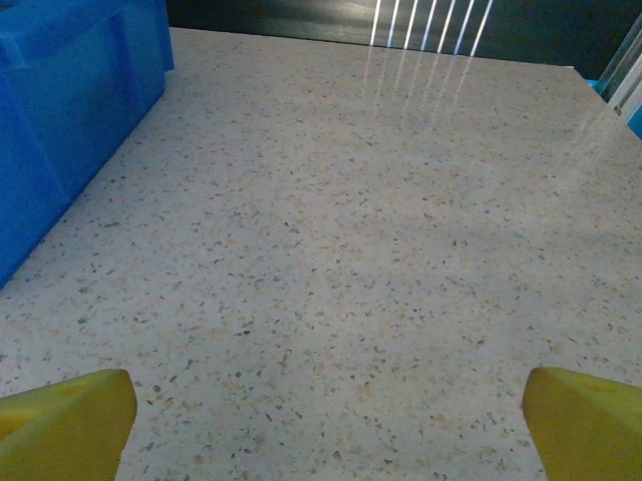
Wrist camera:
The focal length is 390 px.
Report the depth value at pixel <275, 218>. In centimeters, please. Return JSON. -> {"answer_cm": 23.2}
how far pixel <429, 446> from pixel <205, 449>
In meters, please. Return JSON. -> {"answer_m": 0.088}
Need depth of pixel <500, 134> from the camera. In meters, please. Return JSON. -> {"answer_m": 0.322}
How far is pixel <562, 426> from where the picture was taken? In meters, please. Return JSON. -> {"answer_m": 0.080}
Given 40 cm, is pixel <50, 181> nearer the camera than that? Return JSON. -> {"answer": true}
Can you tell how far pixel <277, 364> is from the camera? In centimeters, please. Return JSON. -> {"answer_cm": 17.2}
